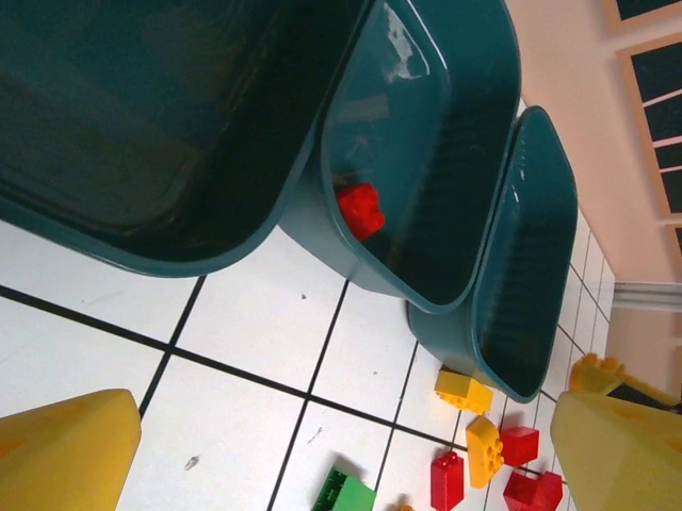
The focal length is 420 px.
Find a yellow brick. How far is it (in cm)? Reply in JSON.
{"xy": [484, 446], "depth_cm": 40.5}
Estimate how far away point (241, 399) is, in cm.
23.5
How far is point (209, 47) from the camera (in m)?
0.22
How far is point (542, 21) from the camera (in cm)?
40.6
